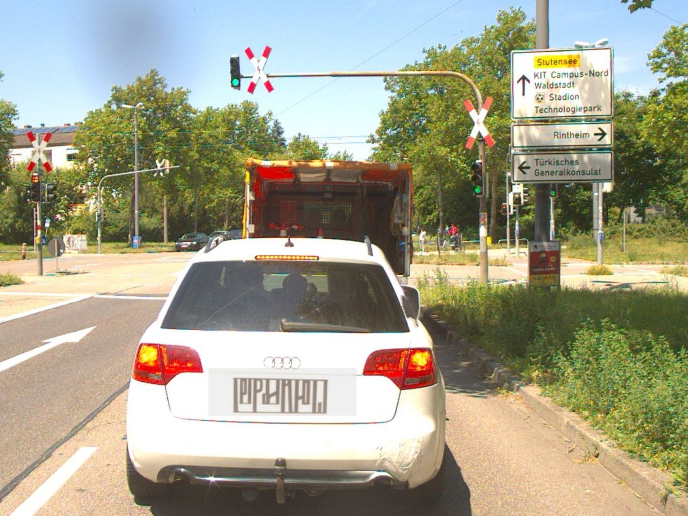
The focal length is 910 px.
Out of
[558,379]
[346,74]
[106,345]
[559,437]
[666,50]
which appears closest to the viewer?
[559,437]

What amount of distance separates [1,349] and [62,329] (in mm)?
2249

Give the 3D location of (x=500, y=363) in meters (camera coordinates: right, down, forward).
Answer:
(1.67, 1.07, 9.90)

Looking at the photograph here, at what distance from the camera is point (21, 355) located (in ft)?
34.8

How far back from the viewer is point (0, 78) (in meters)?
69.6

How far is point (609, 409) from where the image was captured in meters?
7.03

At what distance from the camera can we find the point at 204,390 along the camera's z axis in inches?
171

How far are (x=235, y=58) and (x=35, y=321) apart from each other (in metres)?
12.7

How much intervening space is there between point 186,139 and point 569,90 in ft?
202

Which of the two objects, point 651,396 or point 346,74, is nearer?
point 651,396

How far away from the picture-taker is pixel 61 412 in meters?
7.40

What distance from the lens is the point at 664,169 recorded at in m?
64.0

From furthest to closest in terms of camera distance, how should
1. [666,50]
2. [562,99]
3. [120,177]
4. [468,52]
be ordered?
[120,177], [468,52], [666,50], [562,99]

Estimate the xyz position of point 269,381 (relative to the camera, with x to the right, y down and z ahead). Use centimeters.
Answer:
(-35, 56, 432)

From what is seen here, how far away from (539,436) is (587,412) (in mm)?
483

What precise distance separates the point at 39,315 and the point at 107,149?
58418 mm

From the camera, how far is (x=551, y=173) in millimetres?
18590

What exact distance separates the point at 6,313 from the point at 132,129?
5975cm

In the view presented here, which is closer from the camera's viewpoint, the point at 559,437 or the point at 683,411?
the point at 683,411

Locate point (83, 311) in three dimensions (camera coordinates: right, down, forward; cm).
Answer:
(-484, 95, 1674)

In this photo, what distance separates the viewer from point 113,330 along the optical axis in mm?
13350

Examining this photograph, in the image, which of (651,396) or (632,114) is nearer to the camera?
(651,396)

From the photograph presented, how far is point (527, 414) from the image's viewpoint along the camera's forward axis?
7.74 meters
